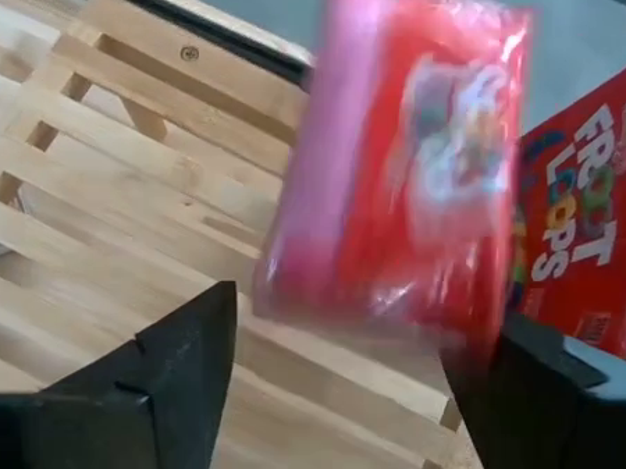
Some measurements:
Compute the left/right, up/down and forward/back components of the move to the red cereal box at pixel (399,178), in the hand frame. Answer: Right: 0.3in, up: 1.4in, back: 0.8in
